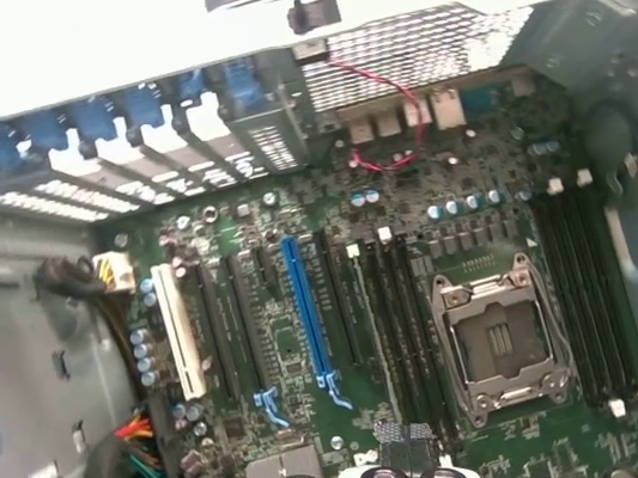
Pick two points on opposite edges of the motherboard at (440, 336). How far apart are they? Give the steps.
Actual size ≈ 30.6 cm
Edge pixels: (172, 410), (623, 287)
Apparent size = √((623 − 172)² + (410 − 287)²) = 467 px
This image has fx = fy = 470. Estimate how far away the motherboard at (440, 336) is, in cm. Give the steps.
Depth = focal length × actual size / apparent size = 470 × 30.6 / 467 = 30.8 cm
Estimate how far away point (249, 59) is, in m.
0.19
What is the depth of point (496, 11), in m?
0.18
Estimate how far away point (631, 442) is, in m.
0.31
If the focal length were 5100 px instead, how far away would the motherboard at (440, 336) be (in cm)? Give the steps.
Depth = focal length × actual size / apparent size = 5100 × 30.6 / 467 = 334.2 cm
